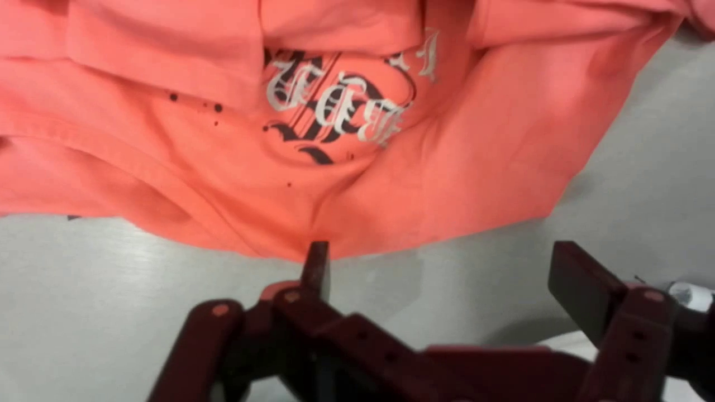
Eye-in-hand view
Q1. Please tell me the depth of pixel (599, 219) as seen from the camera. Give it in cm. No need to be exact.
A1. 27 cm

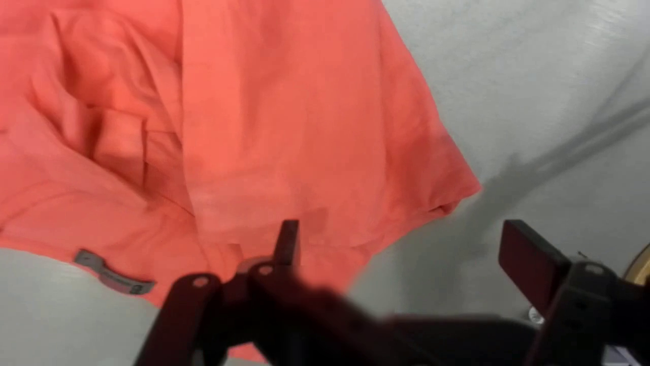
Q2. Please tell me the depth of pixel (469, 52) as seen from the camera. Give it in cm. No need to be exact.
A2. 30 cm

